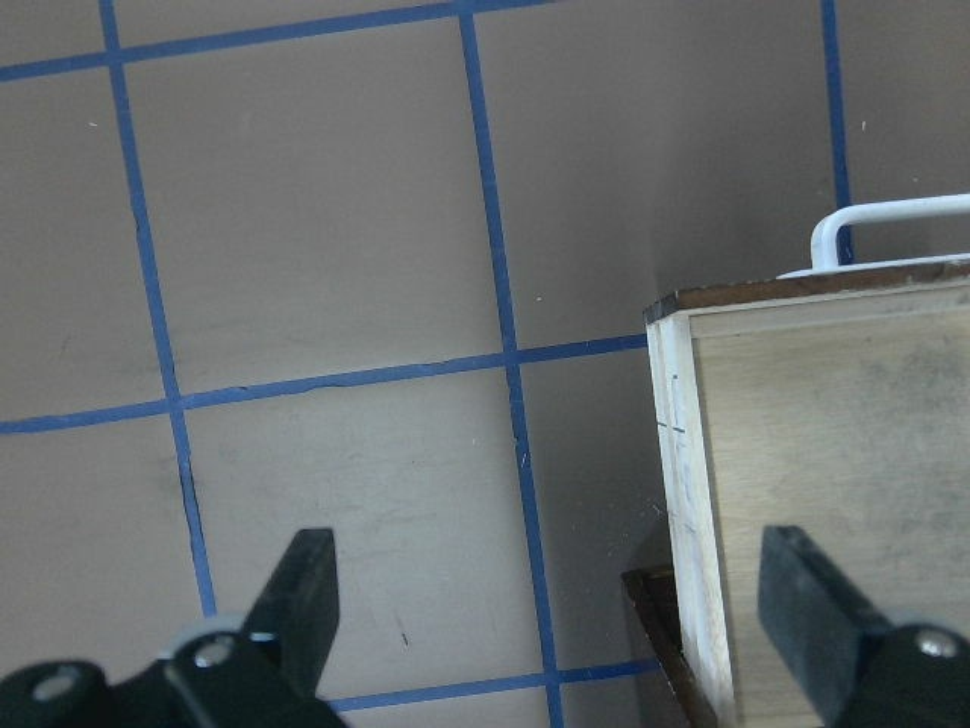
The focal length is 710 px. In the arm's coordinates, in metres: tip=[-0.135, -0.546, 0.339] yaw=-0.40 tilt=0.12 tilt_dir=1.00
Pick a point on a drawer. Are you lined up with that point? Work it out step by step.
Drawer: pixel (673, 454)
Where the gripper would land: (515, 377)
Offset right in the picture ≈ 0.079 m
Offset up in the picture ≈ -0.027 m
Picture right, in the arm's axes = (cos(yaw), sin(yaw)) = (cos(-0.40), sin(-0.40)) = (0.921, -0.389)
Picture up, in the arm's axes = (-sin(yaw), cos(yaw)) = (0.389, 0.921)
Move = offset right * picture right + offset up * picture up = 0.079 * (0.921, -0.389) + (-0.027) * (0.389, 0.921) = (0.062, -0.056) m
Target = tip + move = (-0.135, -0.546) + (0.062, -0.056) = (-0.073, -0.602) m
Distance to move = sqrt(0.062^2 + (-0.056)^2) = 0.084 m
Lined up (within 0.02 m)? 0.084 >= 0.02, so no
